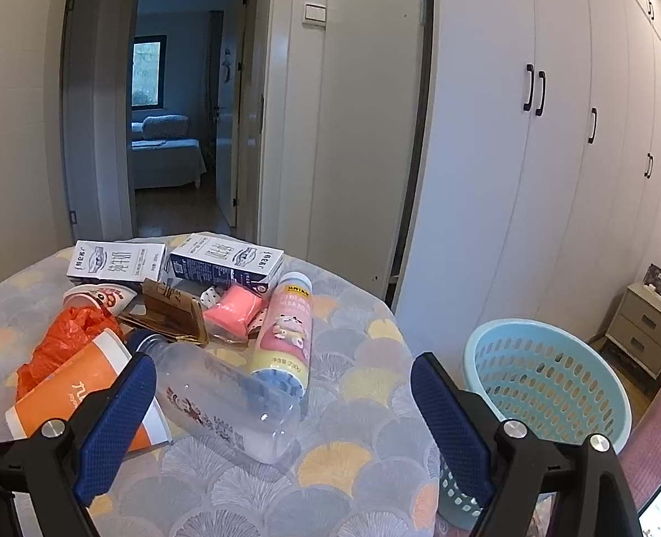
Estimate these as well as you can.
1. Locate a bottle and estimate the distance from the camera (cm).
225,407, 22.7 centimeters
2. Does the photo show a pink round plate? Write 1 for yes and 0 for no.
0
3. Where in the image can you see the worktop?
231,518
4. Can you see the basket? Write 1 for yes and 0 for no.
1
